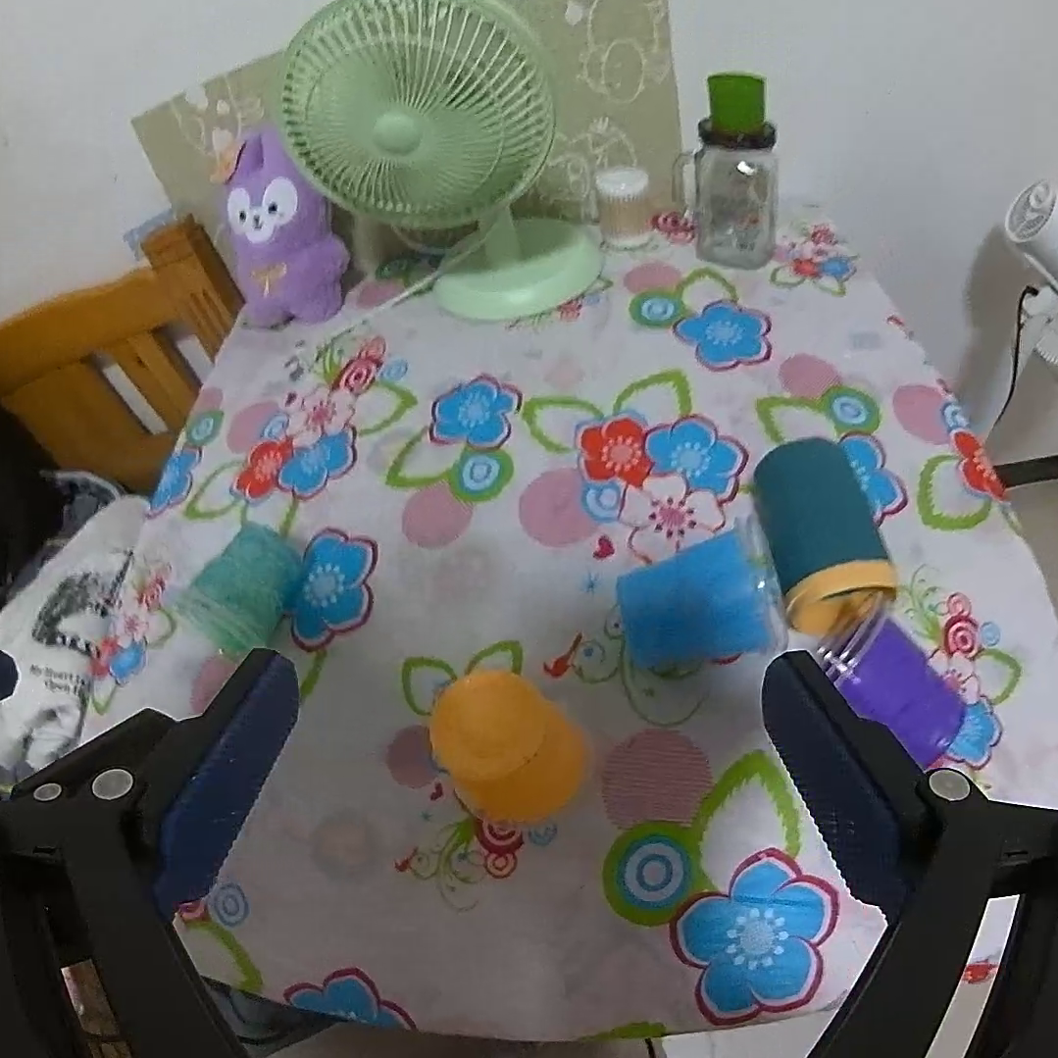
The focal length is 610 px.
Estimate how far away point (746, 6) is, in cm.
43.3
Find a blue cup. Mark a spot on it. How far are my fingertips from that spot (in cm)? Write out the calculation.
Where the fingertips would meet: pixel (533, 655), depth ~ 12.9 cm
Blue cup: pixel (695, 603), depth ~ 28.6 cm
Forward = object depth - fingertip depth = 28.6 - 12.9 = 15.7 cm
Right of the fingertips ~ 8.1 cm
Down from the fingertips ~ 2.0 cm
Total distance = sqrt(forward**2 + right**2 + down**2) = sqrt(15.7**2 + 8.1**2 + 2.0**2) = 17.8 cm
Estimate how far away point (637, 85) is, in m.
0.52
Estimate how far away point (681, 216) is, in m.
0.62
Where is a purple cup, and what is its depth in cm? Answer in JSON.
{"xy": [901, 691], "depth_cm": 23.2}
